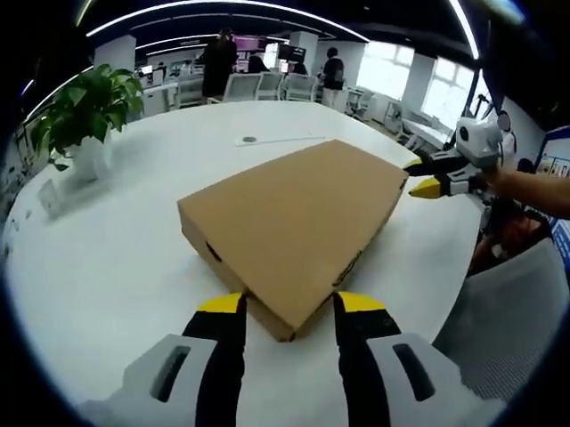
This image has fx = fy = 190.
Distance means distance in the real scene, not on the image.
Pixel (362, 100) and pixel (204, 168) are 4.81 m apart.
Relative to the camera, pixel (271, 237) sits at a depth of 0.13 m.
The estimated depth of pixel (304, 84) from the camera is 2.77 m.
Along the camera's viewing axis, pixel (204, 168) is 0.37 m out.
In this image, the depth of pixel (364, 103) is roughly 3.95 m.
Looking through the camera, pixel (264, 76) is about 2.02 m away.
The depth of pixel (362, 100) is 3.87 m.
